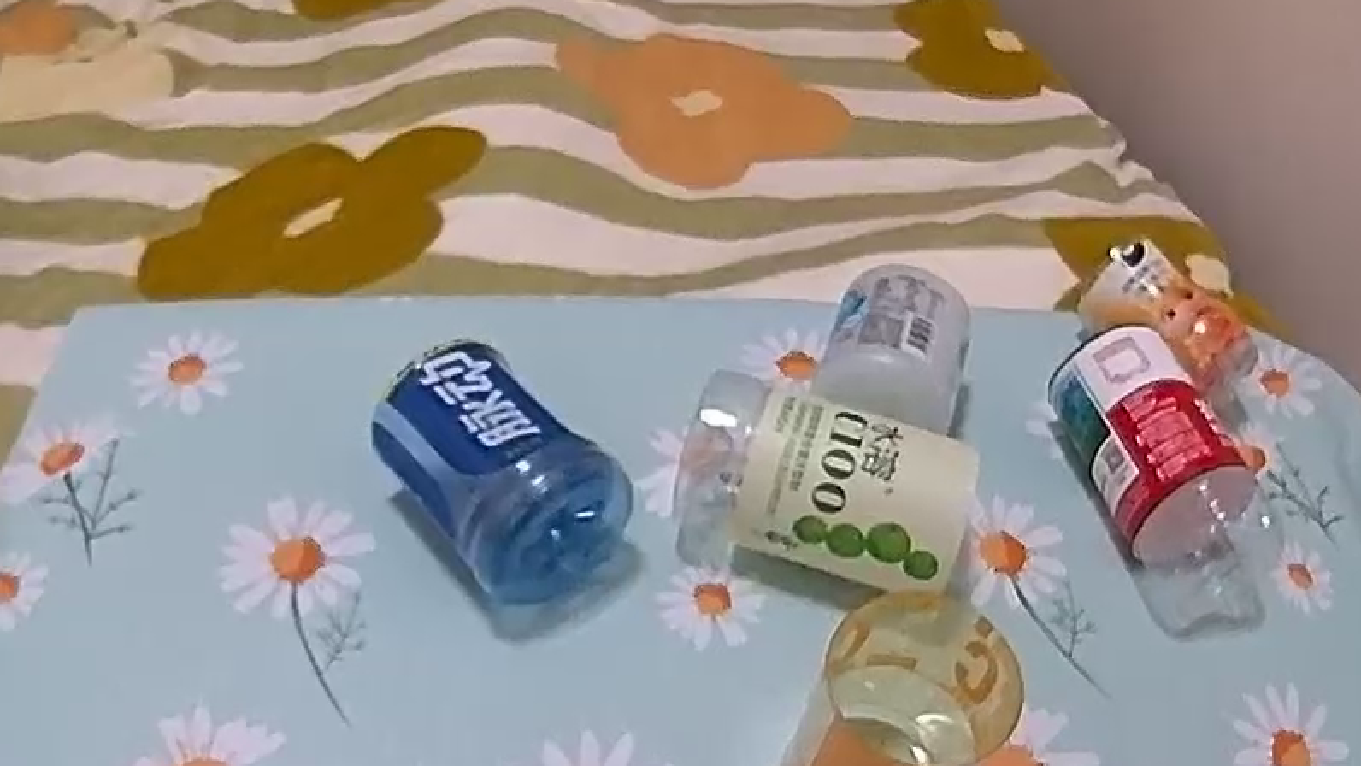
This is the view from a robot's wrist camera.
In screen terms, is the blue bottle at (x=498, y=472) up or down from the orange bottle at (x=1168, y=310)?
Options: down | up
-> down
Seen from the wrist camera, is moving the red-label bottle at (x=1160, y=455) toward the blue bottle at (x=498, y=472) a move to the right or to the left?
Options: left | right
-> left
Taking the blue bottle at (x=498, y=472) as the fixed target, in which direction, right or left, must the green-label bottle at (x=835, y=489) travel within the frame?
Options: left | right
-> left
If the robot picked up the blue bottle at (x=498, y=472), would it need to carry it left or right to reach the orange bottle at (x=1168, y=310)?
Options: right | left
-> right
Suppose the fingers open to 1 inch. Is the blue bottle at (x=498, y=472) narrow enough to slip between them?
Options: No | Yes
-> No
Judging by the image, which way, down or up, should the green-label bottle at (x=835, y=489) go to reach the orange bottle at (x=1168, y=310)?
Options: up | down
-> up
